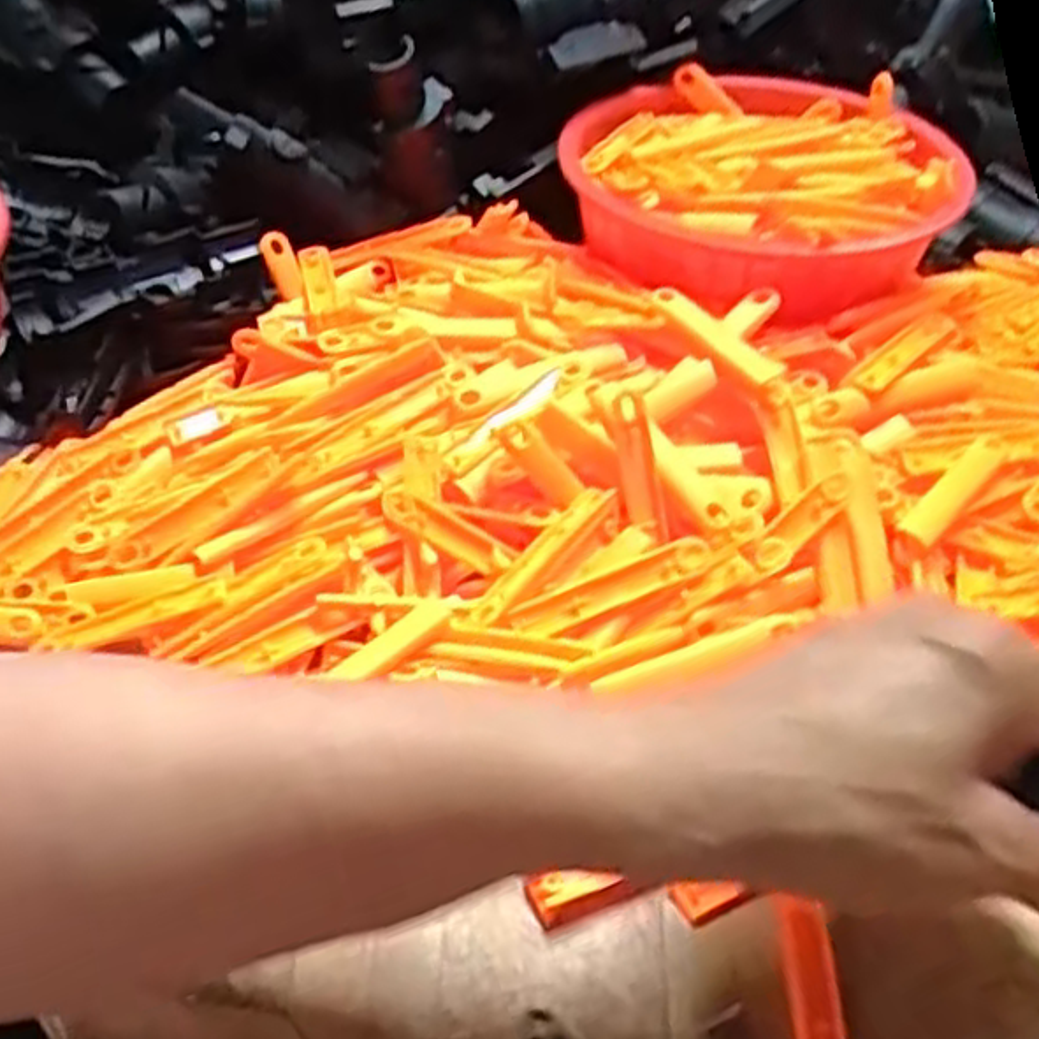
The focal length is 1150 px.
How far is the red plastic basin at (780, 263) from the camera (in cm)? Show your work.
Edges: (561, 130), (959, 219)
True size ≈ 19.6 cm
Size in the image = √((959 - 561)² + (219 - 130)²) = 408 px
Distance from the camera = focal length · true size / size in the image = 1150 · 19.6 / 408 = 55.2 cm
